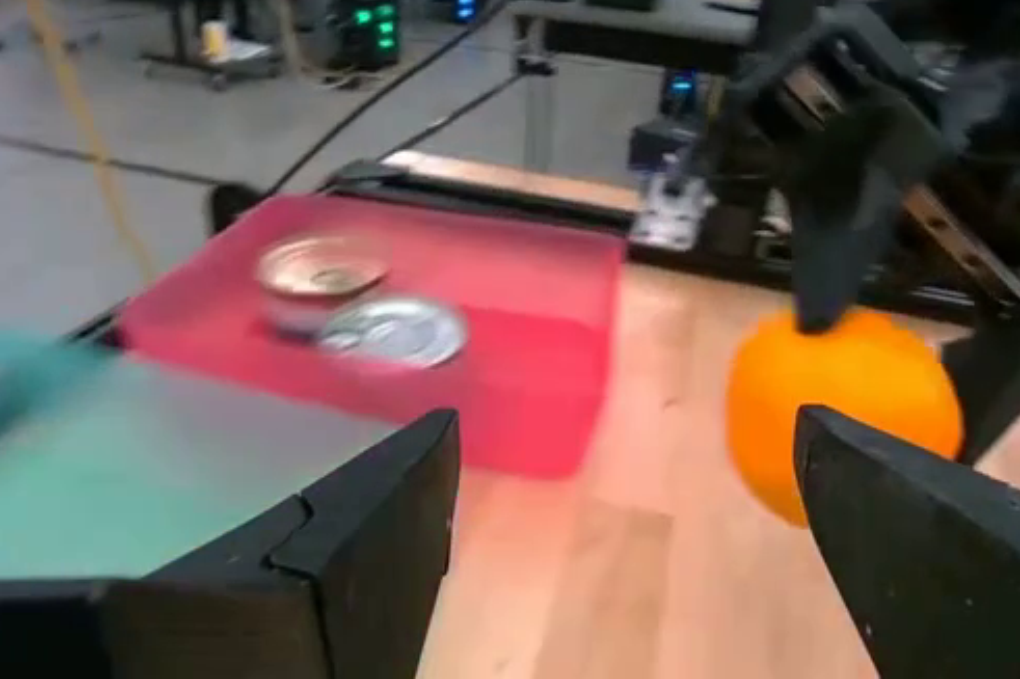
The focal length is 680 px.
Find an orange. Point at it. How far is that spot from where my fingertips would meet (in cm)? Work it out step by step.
Where the fingertips would meet: at (626, 430), depth ≈ 11.0 cm
Orange: at (861, 368), depth ≈ 19.2 cm
Forward = object depth - fingertip depth = 19.2 - 11.0 = 8.2 cm
Right of the fingertips ≈ 7.5 cm
Down from the fingertips ≈ -0.3 cm
Distance = √(forward² + right² + down²) = √(8.2² + 7.5² + (-0.3)²) = 11.1 cm
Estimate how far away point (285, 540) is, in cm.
6.4
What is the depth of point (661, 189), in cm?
66.6
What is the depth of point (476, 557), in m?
0.311
